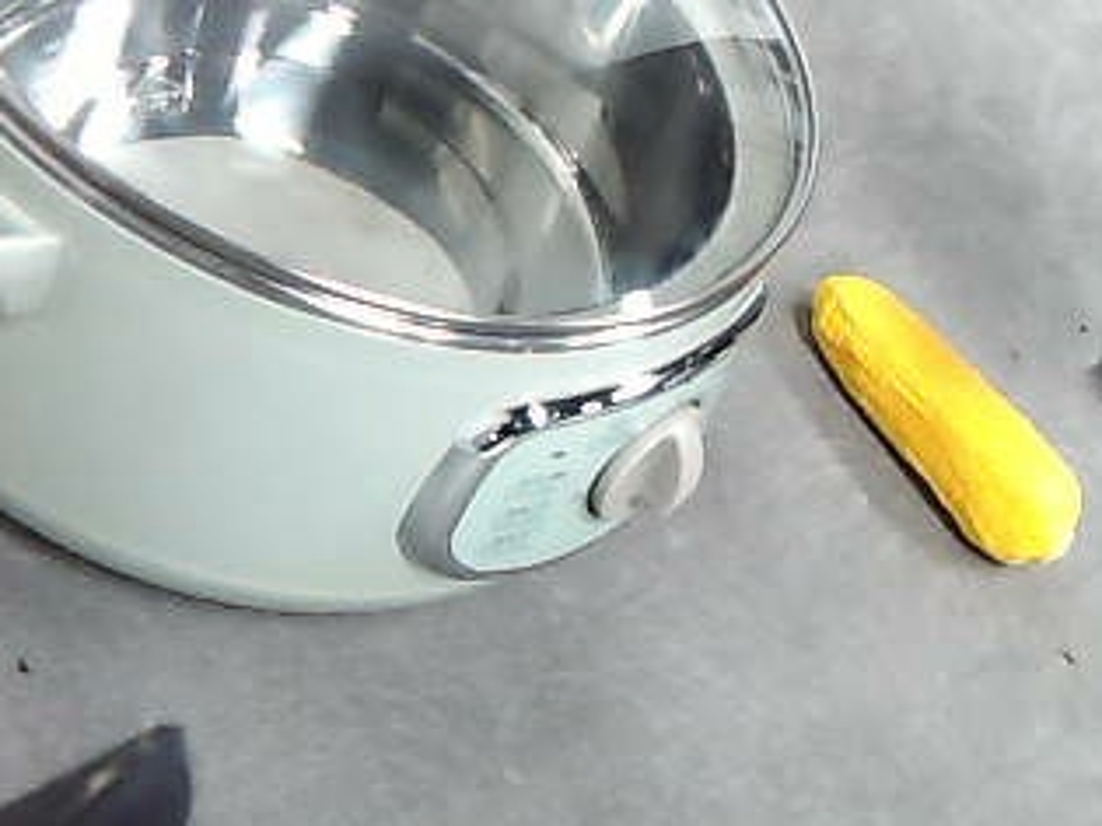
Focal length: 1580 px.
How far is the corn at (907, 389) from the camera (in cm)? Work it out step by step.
True span ≈ 13.8 cm
Edges: (813, 295), (1070, 552)
Span in pixels = √((1070 − 813)² + (552 − 295)²) = 363 px
Distance = focal length × true span / span in pixels = 1580 × 13.8 / 363 = 60.1 cm
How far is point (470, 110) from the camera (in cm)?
52.0
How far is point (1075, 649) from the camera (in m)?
0.583
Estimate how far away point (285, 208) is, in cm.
51.3
